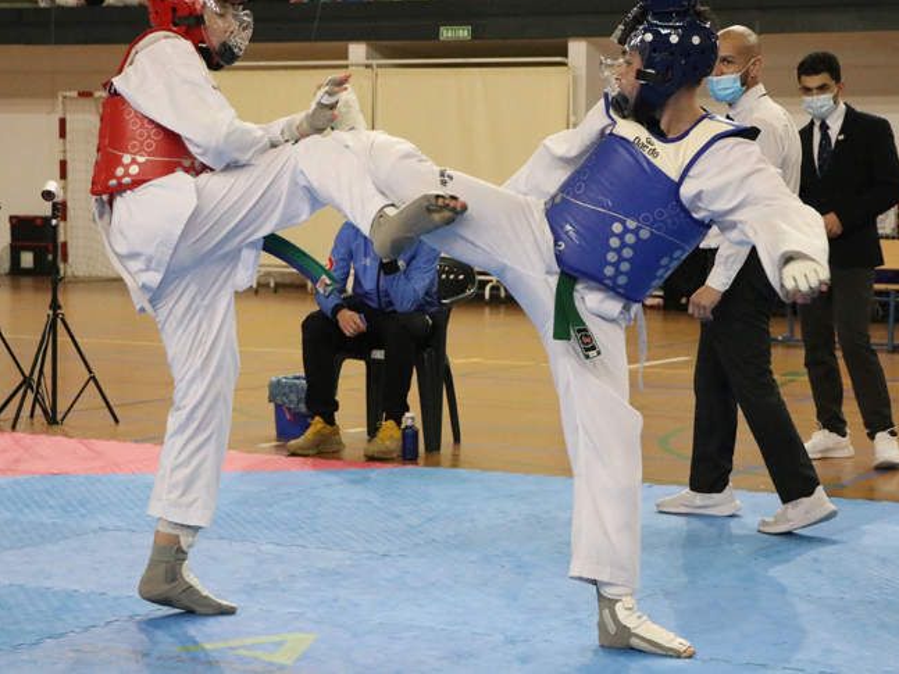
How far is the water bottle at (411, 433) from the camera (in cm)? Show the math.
Opposite edges: (411, 411), (410, 461)
Physical span ≈ 26.1 cm
Span in pixels = √((411 − 410)² + (461 − 411)²) = 50 px
Focal length ≈ 1500 px
Distance = focal length × physical span ÷ span in pixels = 1500 × 26.1 ÷ 50 = 783.0 cm
